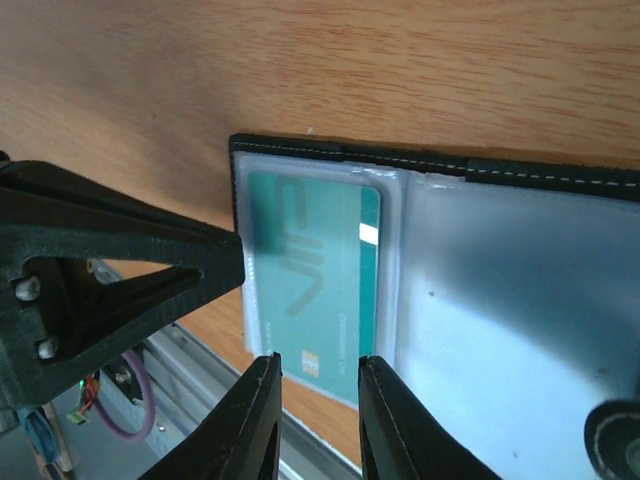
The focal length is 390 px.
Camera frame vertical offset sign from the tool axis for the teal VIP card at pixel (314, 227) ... up
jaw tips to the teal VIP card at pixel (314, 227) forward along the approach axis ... 5.3 centimeters
